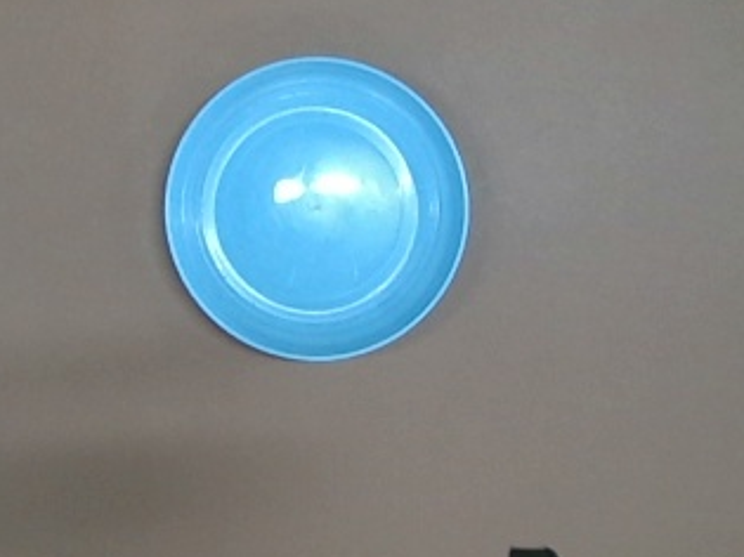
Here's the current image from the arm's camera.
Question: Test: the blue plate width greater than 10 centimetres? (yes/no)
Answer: Yes

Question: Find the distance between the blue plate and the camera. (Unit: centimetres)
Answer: 61 centimetres

